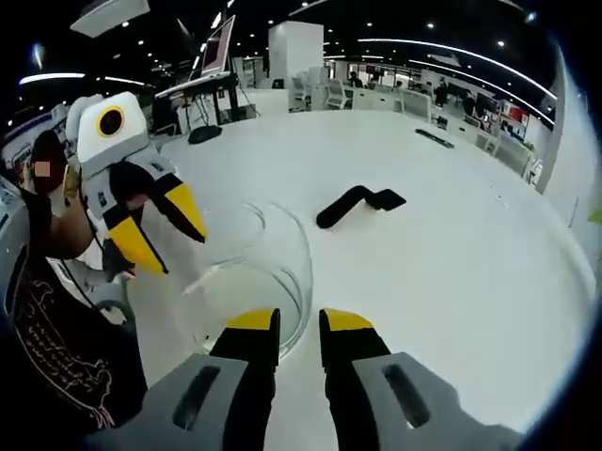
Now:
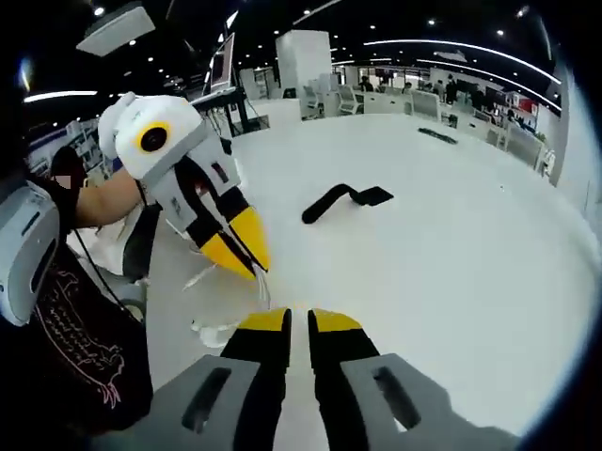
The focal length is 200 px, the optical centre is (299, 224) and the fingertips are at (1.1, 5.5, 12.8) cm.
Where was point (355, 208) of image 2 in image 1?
[369, 212]
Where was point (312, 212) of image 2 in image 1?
[328, 216]
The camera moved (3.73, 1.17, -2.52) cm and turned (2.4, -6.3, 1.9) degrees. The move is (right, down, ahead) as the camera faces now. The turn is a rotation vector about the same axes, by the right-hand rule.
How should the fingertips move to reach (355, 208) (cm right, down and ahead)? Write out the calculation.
Match in image 1: (369, 212)
Lens distortion: small
Without the rotation = (369, 212) rotated by (-2.4, 6.3, -1.9) degrees = (394, 217)
Parallax in x = 394 - 355 = 39 px
Pixels from centre = 394 - 299 = 95 px
Depth = (focal length * move right - pixels from centre * move ahead) / parallax = (200 * 3.73 - 95 * (-2.52)) / 39 = (746 - (-239.4)) / 39 = 985.4 / 39 = 25.3 cm
Right of the camera ≈ 7.3 cm
Down from the camera ≈ -2.1 cm
Offset = (right, down, depth) - fingertips = (7.3, -2.1, 25.3) - (1.1, 5.5, 12.8) = (6.2, -7.6, 12.5) cm
Between the fingers? no
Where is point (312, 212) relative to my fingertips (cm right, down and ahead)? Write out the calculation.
Match in image 1: (328, 216)
Lens distortion: small
Without the rotation = (328, 216) rotated by (-2.4, 6.3, -1.9) degrees = (351, 223)
Parallax in x = 351 - 312 = 39 px
Pixels from centre = 351 - 299 = 52 px
Depth = (focal length * move right - pixels from centre * move ahead) / parallax = (200 * 3.73 - 52 * (-2.52)) / 39 = (746 - (-131.04)) / 39 = 877.04 / 39 = 22.5 cm
Right of the camera = (x - centre x) * depth / focal length = (312 - 299) * 22.5 / 200 = 1.5 cm
Down from the camera = (y - centre y) * depth / focal length = (212 - 224) * 22.5 / 200 = -1.4 cm
Offset = (right, down, depth) - fingertips = (1.5, -1.4, 22.5) - (1.1, 5.5, 12.8) = (0.4, -6.9, 9.7) cm
Between the fingers? no
